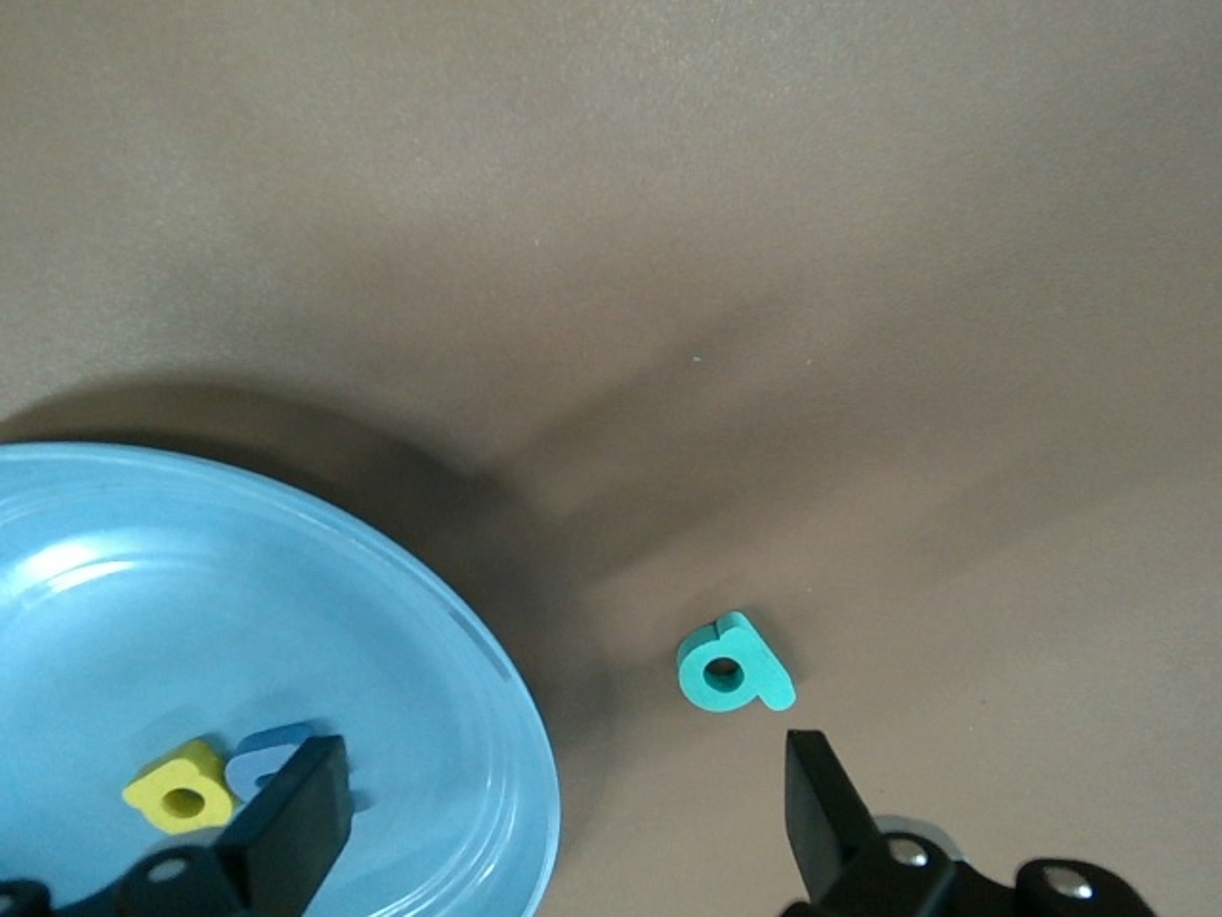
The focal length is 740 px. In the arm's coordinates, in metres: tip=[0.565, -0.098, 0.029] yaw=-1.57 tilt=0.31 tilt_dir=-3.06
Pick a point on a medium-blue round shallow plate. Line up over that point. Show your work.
Medium-blue round shallow plate: at (188, 597)
Going straight down, the gripper lands at: (574, 645)
Gap right in the image: about -0.096 m
Gap up in the image: about 0.021 m
Image right, in the arm's axes = (cos(yaw), sin(yaw)) = (cos(-1.57), sin(-1.57)) = (0.001, -1.000)
Image up, in the arm's axes = (-sin(yaw), cos(yaw)) = (1.000, 0.001)
Move = gap right * image right + gap up * image up = -0.096 * (0.001, -1.000) + 0.021 * (1.000, 0.001) = (0.021, 0.096) m
New position = tip + move = (0.565, -0.098) + (0.021, 0.096) = (0.586, -0.002) m
Length of the move = sqrt(0.021^2 + 0.096^2) = 0.098 m
Already lined up (within 0.02 m)? 0.098 >= 0.02, so no
